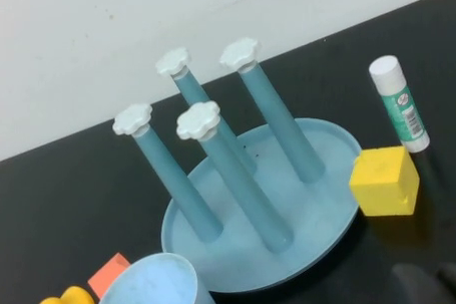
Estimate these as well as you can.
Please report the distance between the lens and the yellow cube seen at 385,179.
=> 371 millimeters.
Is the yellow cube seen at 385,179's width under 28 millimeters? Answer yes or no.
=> No.
